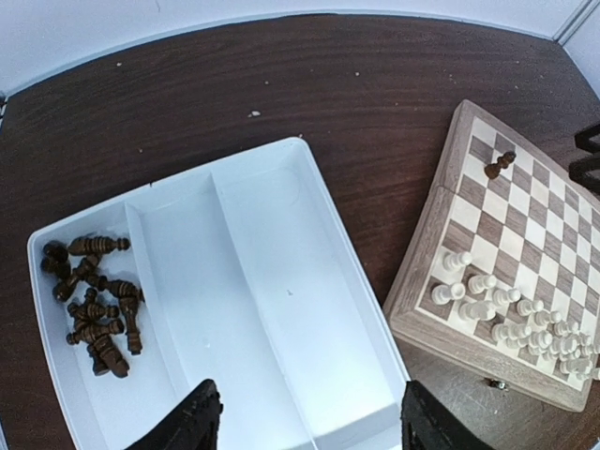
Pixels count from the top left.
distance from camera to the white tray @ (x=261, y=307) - 10.0 inches
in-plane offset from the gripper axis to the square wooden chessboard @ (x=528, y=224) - 9.2 inches right and 0.9 inches down
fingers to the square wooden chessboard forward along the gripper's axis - 8.0 inches
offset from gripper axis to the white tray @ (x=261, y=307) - 1.7 inches left and 2.9 inches down
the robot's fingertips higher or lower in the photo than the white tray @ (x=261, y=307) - lower
